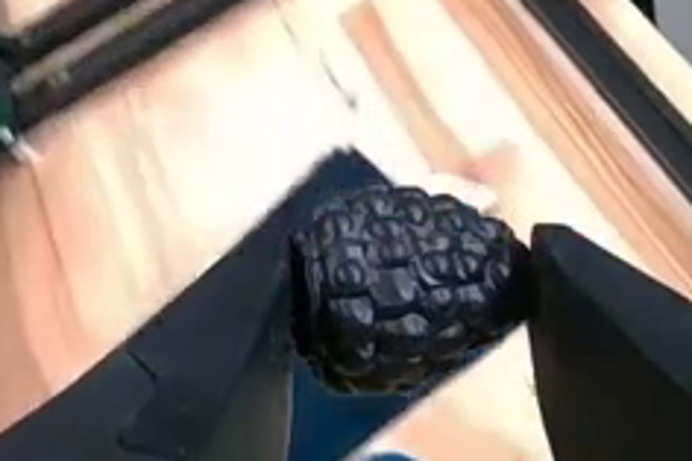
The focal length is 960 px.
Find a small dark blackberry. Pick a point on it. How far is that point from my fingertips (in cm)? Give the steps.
Where the fingertips would meet: pixel (424, 266), depth ~ 10.9 cm
Small dark blackberry: pixel (409, 265), depth ~ 9.8 cm
Forward = object depth - fingertip depth = 9.8 - 10.9 = -1.1 cm
Right of the fingertips ~ -0.3 cm
Down from the fingertips ~ -0.2 cm
Total distance = sqrt(forward**2 + right**2 + down**2) = sqrt((-1.1)**2 + (-0.3)**2 + (-0.2)**2) = 1.2 cm
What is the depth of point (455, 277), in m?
0.098
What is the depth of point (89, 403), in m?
0.066
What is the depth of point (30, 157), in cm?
61.0
